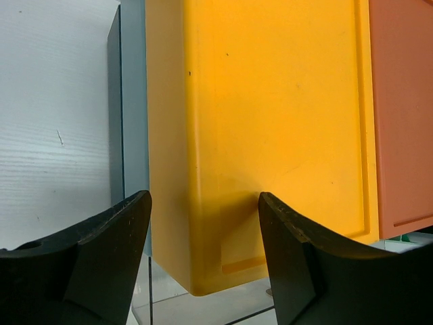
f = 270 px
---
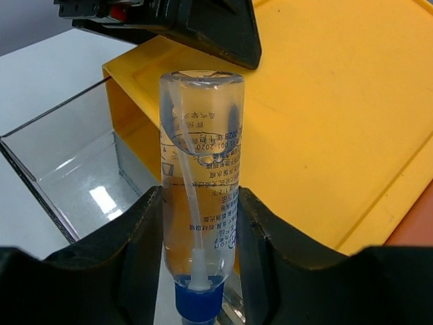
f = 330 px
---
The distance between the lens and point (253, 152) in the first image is 14.8cm.
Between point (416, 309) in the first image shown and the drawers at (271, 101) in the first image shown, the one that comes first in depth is point (416, 309) in the first image shown.
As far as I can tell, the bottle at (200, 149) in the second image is 12.0cm from the camera.
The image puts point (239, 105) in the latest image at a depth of 12.5cm.
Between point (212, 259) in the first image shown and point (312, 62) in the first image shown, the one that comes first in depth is point (212, 259) in the first image shown.
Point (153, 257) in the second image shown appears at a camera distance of 11.1cm.
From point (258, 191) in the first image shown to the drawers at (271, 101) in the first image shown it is 5.3cm.
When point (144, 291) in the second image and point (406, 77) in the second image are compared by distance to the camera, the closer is point (144, 291) in the second image.
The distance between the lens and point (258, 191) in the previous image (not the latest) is 14.9cm.
